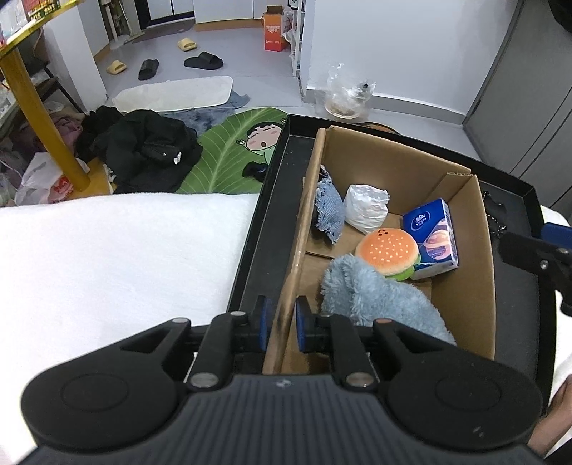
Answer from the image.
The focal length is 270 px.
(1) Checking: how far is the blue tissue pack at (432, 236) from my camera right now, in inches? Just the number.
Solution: 8.7
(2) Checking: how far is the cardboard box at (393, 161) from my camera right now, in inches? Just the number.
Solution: 8.7
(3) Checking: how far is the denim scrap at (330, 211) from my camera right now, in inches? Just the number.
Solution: 8.6
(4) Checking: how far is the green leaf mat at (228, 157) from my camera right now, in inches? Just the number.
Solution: 36.7
